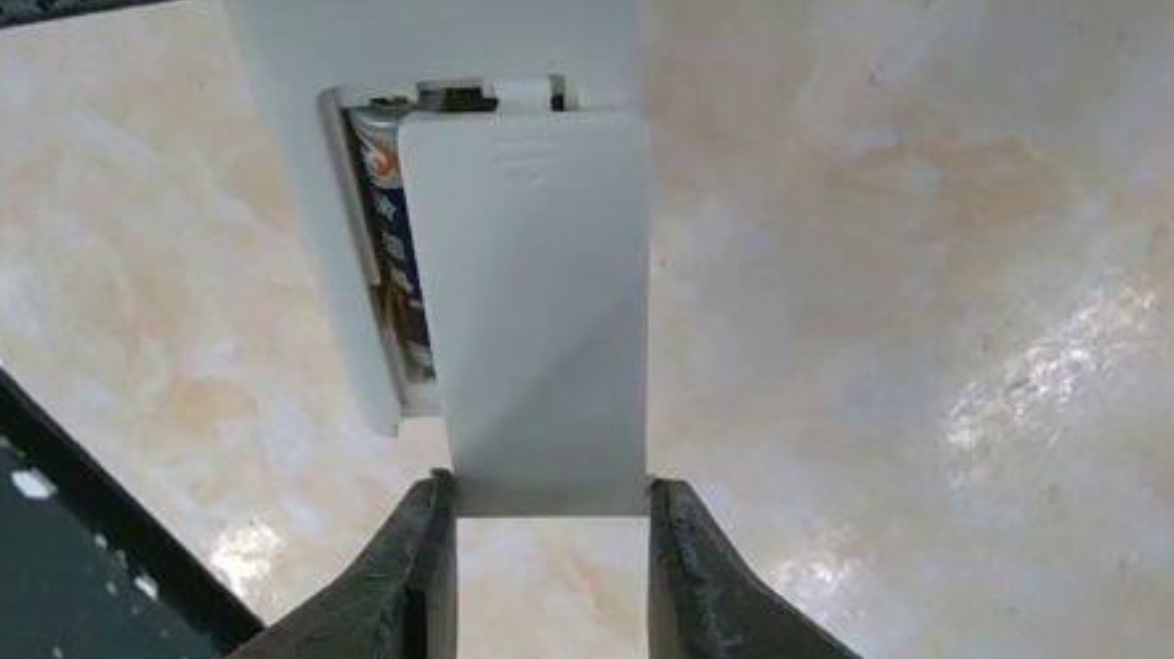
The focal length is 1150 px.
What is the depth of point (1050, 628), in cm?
22.5
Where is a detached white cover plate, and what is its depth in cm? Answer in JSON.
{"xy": [529, 184], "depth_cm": 11.6}
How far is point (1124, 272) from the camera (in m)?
0.204
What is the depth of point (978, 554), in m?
0.224
